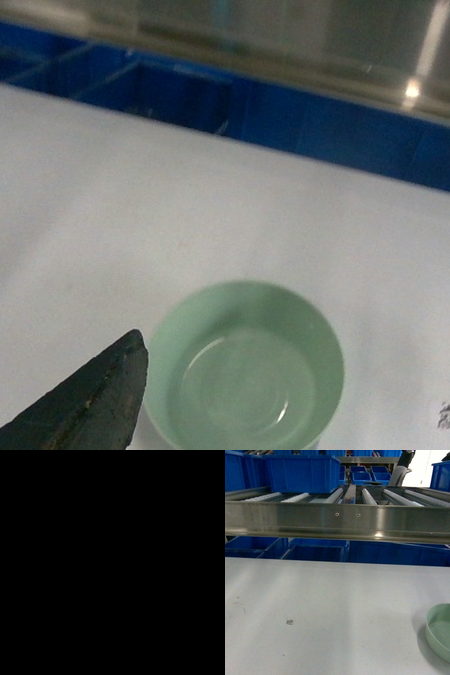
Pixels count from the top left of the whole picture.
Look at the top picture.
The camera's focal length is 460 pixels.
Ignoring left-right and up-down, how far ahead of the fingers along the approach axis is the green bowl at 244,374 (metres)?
0.153m more.
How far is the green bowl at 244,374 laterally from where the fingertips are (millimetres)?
It's 47mm to the left.
